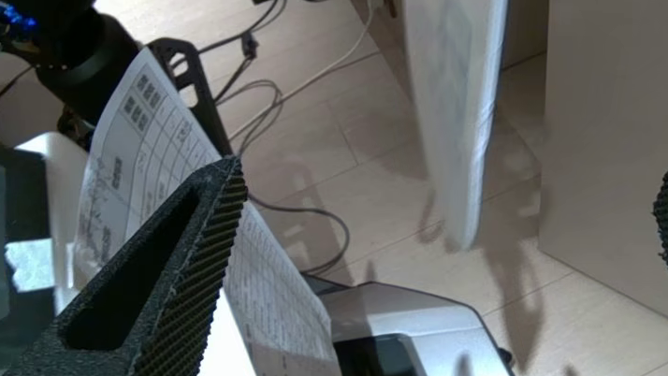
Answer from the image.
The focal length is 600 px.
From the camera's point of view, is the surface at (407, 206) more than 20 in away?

yes

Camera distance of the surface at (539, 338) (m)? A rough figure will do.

0.94 m

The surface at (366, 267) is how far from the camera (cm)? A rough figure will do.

110 cm

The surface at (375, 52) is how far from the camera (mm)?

1386 mm

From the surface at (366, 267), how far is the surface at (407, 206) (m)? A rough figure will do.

0.14 m

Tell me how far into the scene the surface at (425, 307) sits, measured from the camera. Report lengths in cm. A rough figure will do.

74 cm

